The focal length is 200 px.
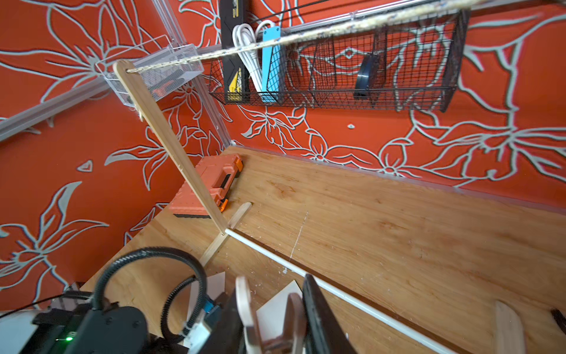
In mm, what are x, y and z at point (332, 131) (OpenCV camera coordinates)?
(181, -127, 650)

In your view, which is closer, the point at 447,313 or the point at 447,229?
the point at 447,313

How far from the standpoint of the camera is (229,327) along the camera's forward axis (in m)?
0.065

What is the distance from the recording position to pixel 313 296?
0.078m

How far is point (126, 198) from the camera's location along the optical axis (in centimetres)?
72.6

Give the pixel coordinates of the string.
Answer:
[306,33]

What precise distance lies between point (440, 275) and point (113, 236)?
97.1 cm

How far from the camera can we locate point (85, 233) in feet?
2.129

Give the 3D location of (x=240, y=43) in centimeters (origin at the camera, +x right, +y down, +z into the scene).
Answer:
(-8.8, -28.9, 47.7)

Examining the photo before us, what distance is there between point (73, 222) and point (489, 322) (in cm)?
103.7

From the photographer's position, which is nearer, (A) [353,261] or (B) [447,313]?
(B) [447,313]

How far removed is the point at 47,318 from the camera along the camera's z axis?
238 millimetres

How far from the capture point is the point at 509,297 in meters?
0.344

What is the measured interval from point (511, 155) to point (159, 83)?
3.004ft

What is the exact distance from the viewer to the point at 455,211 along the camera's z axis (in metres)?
0.472

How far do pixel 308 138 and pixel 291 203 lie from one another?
0.241 meters

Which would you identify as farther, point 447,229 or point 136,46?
point 136,46

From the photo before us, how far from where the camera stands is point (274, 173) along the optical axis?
0.749 m

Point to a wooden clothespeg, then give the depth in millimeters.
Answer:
[245,300], 77 millimeters
